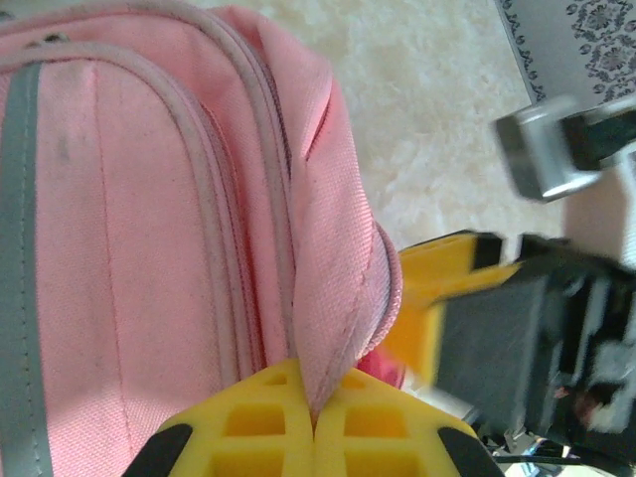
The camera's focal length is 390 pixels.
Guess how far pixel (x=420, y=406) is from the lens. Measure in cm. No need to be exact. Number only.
7
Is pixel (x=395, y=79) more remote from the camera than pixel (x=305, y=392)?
yep
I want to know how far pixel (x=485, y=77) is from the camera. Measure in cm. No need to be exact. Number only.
53
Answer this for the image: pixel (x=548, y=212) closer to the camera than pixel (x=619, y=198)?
nope
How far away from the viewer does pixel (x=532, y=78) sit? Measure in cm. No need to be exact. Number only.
64
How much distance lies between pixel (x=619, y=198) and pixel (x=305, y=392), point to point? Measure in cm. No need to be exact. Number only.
16
